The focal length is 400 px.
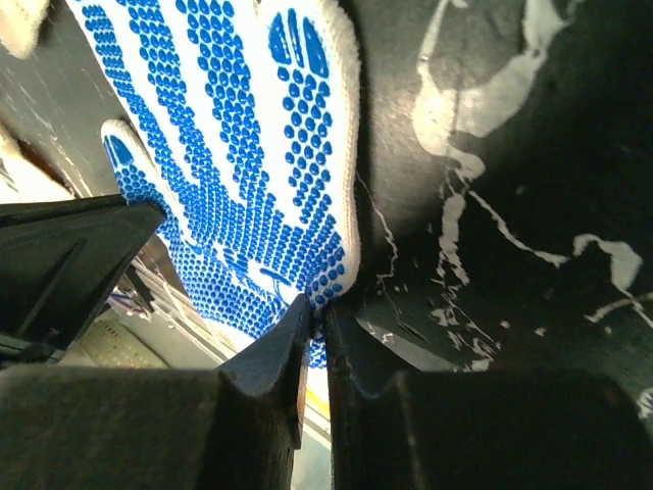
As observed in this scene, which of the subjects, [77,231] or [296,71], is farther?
[77,231]

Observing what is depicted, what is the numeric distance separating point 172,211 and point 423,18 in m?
0.150

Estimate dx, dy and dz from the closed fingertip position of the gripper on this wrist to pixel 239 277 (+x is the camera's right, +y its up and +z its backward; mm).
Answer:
(-37, 7, -31)

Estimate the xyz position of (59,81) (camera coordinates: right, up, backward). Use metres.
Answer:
(-0.130, 0.082, -0.192)

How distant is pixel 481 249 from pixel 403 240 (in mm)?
21

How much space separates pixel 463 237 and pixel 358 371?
0.038 meters

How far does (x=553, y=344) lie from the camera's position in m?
0.092

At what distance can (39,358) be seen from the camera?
0.181m

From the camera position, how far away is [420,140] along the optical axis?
8.0cm

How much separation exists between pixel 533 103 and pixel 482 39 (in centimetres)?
1.3

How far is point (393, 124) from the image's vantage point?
0.082 metres

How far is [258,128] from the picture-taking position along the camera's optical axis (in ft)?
0.352

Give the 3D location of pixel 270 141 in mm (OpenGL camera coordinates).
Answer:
(-15, 29, -106)

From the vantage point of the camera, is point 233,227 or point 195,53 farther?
point 233,227

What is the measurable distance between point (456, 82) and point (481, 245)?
36mm

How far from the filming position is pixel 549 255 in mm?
78

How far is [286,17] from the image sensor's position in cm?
7.8

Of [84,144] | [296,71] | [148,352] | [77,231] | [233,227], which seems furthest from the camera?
[148,352]

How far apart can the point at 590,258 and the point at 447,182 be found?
1.17 inches

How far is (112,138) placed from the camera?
17.4cm

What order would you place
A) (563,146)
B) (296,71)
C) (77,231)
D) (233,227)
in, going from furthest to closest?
(77,231) > (233,227) > (296,71) > (563,146)

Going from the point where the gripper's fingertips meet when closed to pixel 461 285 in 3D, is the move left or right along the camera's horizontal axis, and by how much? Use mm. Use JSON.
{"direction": "right", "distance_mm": 36}

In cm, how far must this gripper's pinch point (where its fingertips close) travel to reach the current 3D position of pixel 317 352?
2.0

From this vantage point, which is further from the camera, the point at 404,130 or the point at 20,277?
the point at 20,277

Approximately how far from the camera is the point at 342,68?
0.251 ft

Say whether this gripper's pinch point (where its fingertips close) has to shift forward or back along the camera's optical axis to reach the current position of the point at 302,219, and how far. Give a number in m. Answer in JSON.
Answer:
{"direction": "back", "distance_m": 0.031}

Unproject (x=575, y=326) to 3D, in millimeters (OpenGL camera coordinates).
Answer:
(53, -16, -84)
